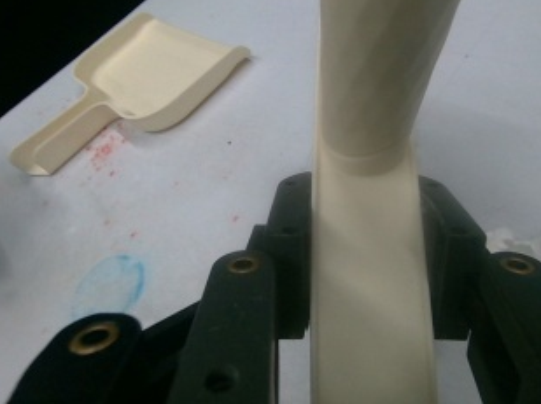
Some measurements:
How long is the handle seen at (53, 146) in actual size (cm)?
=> Approx. 8.3 cm
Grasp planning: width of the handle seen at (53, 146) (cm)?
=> Approx. 3.2 cm
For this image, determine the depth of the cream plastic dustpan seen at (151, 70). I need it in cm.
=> Approx. 34.4 cm
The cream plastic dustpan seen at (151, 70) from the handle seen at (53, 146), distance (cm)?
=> Approx. 10.5 cm
